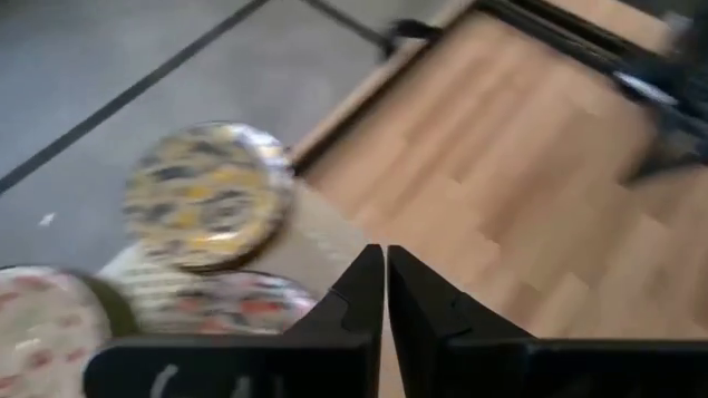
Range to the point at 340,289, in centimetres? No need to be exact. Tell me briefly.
Measured from the camera, the point at 340,289 is 7 cm away.
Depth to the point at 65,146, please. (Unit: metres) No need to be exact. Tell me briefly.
Seen from the camera, the point at 65,146 lies at a depth of 1.58 m.
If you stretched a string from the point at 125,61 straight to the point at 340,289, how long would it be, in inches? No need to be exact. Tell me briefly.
distance from the point at 125,61 to the point at 340,289 is roughly 86 in
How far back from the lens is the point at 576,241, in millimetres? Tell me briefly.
Relative to the camera, the point at 576,241 sits at a depth of 492 mm.
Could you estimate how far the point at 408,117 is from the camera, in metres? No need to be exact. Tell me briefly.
The point at 408,117 sits 0.58 m from the camera.
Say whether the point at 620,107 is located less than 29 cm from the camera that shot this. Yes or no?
No
